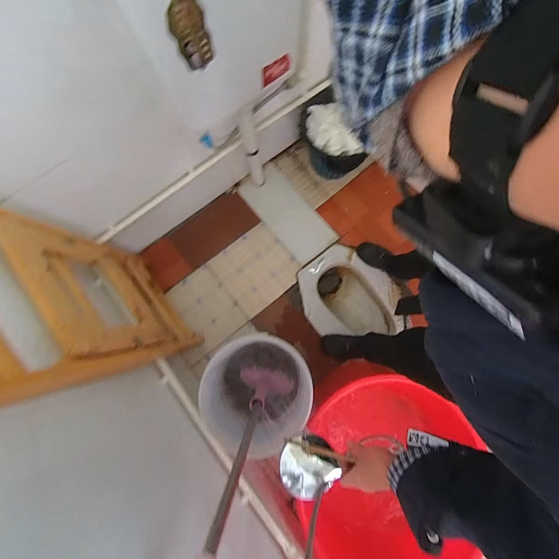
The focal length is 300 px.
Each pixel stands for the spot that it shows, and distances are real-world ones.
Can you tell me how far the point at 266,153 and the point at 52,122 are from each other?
798mm

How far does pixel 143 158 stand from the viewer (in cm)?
85.7

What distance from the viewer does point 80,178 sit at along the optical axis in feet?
2.584

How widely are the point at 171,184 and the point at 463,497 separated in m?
1.035

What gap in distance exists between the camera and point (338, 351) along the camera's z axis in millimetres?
1102

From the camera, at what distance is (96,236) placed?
3.149 feet

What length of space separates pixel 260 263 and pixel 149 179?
493 millimetres

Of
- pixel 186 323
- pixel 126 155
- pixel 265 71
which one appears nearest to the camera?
pixel 265 71

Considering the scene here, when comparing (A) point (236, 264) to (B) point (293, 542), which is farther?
(A) point (236, 264)

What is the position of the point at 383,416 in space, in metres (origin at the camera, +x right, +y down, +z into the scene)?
(0.366, 0.479, 1.060)

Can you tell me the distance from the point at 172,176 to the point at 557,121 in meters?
1.050

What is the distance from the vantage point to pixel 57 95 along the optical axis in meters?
0.594

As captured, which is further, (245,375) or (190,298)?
(190,298)

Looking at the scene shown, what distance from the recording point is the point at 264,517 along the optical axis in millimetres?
820

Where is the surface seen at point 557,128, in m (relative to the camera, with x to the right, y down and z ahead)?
(0.056, -0.030, 0.056)

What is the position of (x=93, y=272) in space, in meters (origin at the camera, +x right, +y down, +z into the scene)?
(-0.555, -0.023, 0.933)

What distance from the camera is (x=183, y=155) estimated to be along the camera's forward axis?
0.929m

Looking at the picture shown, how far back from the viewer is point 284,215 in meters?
1.276

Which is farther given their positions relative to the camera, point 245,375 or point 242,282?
point 242,282

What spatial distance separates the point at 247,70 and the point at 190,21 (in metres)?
0.206

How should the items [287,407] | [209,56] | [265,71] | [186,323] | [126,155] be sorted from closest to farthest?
[209,56], [265,71], [126,155], [287,407], [186,323]

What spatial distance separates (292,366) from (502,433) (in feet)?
3.122

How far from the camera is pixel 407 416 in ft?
3.469
